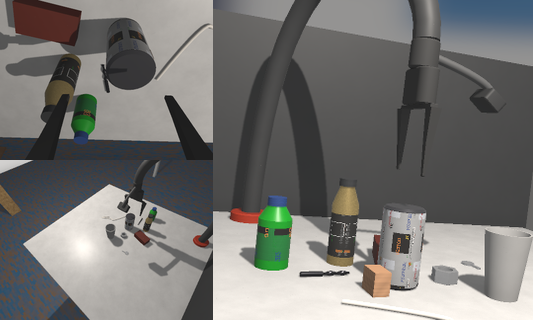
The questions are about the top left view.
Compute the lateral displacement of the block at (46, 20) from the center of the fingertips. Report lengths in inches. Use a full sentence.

Lining my fingers up with the block at (46, 20) takes a sideways move of 4.3 in to the left.

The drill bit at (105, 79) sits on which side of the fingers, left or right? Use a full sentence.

To bring the tool in line with the drill bit at (105, 79), nudge it left.

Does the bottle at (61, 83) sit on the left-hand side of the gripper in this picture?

yes

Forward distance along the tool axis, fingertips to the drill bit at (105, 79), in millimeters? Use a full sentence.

Along where the gripper points, the separation between its tips and the drill bit at (105, 79) is 168 mm.

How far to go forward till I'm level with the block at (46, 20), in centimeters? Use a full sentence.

Looking down the gripper's axis, the fingertips are behind the block at (46, 20) by 13.8 cm.

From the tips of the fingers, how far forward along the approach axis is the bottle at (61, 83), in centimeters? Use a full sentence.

Along the gripper's pointing direction, the bottle at (61, 83) lies ahead of the fingertips by 8.0 cm.

